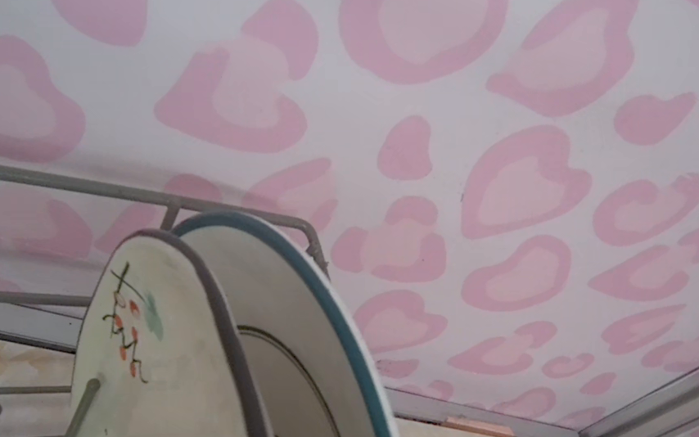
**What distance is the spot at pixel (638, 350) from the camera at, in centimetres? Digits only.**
46.5

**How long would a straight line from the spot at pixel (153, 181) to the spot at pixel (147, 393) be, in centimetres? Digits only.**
16.0

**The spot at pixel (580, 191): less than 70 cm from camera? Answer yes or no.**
yes

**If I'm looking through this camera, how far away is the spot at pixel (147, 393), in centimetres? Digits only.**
15.1

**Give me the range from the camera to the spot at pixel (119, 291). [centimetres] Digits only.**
16.3

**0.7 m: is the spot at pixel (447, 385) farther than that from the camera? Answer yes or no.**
no

